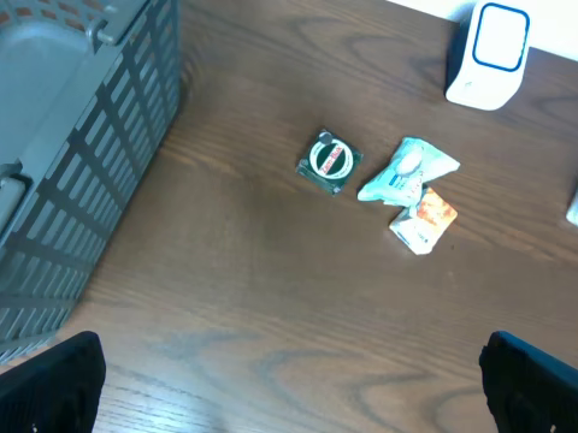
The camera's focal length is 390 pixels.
(1) Could you estimate how far the spot at pixel (493, 94) is from the camera?
Solution: 0.542 meters.
(2) Could you estimate how far the spot at pixel (273, 414) is from the camera?
Solution: 0.434 meters.
(3) Could you estimate how far the spot at pixel (306, 297) is from the camera?
Solution: 0.472 meters.
(4) Could you estimate how far the spot at pixel (370, 100) is from the camera?
Solution: 0.554 meters.
(5) Could you estimate how far the spot at pixel (118, 160) is from the camera?
Solution: 0.341 meters.
